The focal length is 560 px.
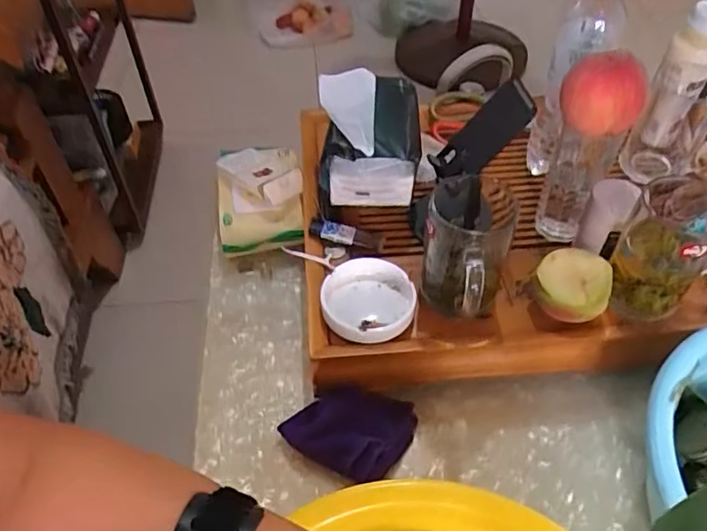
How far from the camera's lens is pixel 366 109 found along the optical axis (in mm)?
657

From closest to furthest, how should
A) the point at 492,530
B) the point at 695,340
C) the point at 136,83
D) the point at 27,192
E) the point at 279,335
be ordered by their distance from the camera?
the point at 492,530 < the point at 695,340 < the point at 279,335 < the point at 27,192 < the point at 136,83

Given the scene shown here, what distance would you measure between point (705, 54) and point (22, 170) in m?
0.900

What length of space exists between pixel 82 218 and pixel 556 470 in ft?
3.362

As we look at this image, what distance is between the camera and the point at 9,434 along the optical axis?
274 mm

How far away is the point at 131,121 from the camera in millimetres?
1451

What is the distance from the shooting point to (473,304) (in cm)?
46.8

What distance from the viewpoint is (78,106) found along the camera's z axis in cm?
109.4

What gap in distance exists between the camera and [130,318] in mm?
1223

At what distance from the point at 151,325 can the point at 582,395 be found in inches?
37.31

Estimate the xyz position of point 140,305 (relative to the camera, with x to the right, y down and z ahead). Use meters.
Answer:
(-0.451, 0.089, 1.211)

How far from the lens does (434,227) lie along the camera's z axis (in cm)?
48.2

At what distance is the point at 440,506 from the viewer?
14.78 inches

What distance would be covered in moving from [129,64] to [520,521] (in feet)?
4.671

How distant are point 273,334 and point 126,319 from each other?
73.0 cm

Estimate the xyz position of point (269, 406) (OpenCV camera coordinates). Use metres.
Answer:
(-0.082, 0.140, 0.553)

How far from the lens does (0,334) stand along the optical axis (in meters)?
0.746

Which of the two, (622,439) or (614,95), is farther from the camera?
(622,439)

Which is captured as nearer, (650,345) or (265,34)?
(650,345)

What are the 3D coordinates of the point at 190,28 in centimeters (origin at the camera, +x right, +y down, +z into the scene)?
(-50.0, -72.6, 180.9)

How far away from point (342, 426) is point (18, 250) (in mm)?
590

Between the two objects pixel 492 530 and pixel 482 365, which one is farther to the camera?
pixel 482 365

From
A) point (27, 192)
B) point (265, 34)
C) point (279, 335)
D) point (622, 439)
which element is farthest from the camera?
point (265, 34)
